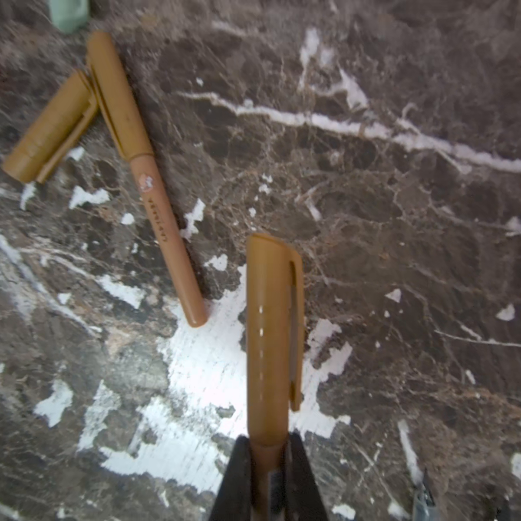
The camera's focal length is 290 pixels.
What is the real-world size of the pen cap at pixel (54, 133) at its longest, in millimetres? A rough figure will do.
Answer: Approximately 56 mm
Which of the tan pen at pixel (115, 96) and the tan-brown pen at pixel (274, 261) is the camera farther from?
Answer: The tan pen
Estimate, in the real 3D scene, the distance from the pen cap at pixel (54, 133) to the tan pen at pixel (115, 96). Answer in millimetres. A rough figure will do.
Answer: Approximately 35 mm
